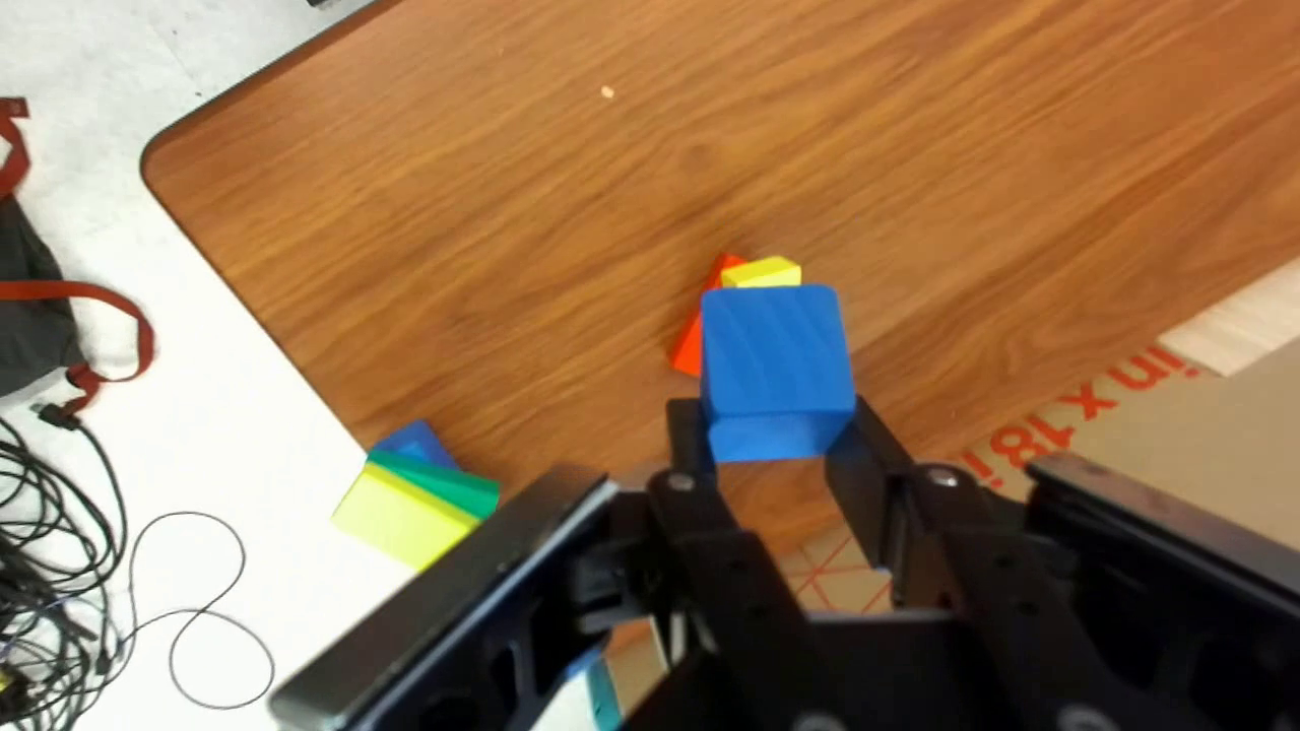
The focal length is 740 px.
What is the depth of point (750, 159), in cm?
34.5
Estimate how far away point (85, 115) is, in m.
0.907
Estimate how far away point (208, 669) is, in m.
1.236
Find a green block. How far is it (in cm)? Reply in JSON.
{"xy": [467, 490], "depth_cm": 32.5}
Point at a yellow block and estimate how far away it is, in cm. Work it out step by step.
Position in the image: (390, 514)
Opposite edges: (387, 553), (421, 489)
Apparent span = √((421 − 387)² + (553 − 489)²) = 72 px
True span ≈ 3.0 cm
Distance = focal length × true span ÷ apparent span = 740 × 3.0 ÷ 72 = 30.8 cm
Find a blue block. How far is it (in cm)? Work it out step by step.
Position in the image: (778, 394)
Opposite edges: (774, 288), (781, 458)
Apparent span = √((781 − 774)² + (458 − 288)²) = 170 px
True span ≈ 4.0 cm
Distance = focal length × true span ÷ apparent span = 740 × 4.0 ÷ 170 = 17.4 cm
